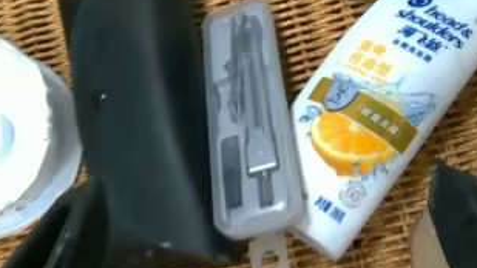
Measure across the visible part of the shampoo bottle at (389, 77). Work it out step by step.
Actual span ≈ 5.7 cm
Endpoints: (340, 42), (442, 115)
Span in the image = sqrt((442 - 340)^2 + (115 - 42)^2) = 125 px
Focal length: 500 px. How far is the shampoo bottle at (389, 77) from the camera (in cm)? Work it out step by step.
Distance = focal length * actual span / span in the image = 500 * 5.7 / 125 = 22.8 cm
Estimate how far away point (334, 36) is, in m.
0.267
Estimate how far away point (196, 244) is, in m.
0.215
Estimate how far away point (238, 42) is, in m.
0.235
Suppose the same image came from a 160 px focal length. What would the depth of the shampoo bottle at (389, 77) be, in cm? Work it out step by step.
Distance = focal length * actual span / span in the image = 160 * 5.7 / 125 = 7.3 cm
